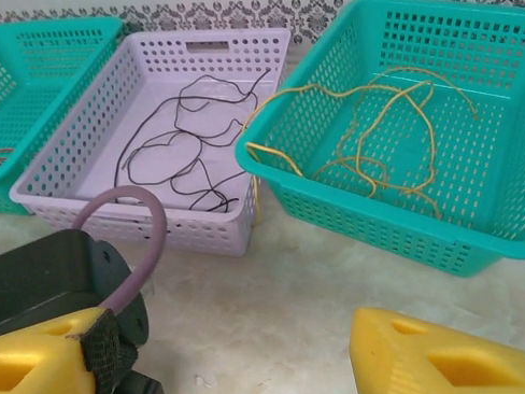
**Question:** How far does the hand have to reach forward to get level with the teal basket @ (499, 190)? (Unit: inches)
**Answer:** Roughly 12.2 inches.

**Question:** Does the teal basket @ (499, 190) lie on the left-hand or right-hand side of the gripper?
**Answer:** For the teal basket @ (499, 190), it's right.

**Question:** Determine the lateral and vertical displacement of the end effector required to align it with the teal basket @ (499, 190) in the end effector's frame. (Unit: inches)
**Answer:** Shift 11.0 inches to the right and 5.4 inches down.

